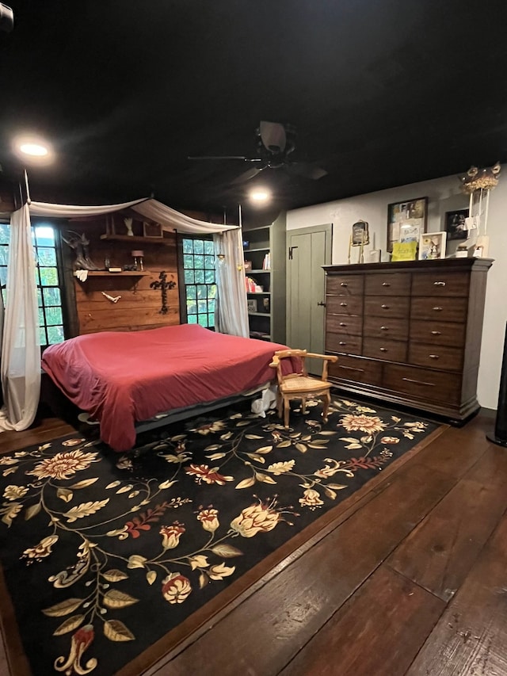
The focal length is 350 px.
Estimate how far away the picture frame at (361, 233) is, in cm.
424.6
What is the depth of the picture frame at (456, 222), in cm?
365.9
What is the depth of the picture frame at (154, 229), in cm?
453.1
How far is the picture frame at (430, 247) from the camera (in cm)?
359.0
